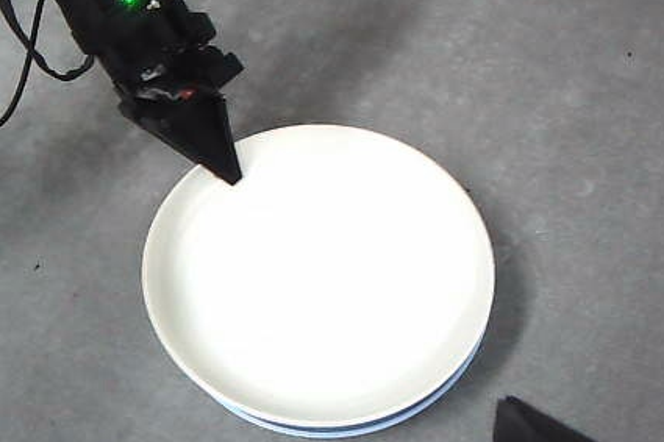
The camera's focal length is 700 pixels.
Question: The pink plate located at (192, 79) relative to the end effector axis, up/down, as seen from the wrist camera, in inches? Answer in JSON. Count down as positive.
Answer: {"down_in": null}

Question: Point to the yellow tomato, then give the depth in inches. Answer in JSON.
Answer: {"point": null, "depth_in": null}

Question: Give a pixel on the white plate, and its distance along the optical axis in inches. Answer in JSON.
Answer: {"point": [319, 270], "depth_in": 17.8}

Question: How far is the blue plate located at (349, 431) from me, looking through this camera, in inches? Answer in JSON.
Answer: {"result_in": 15.5}

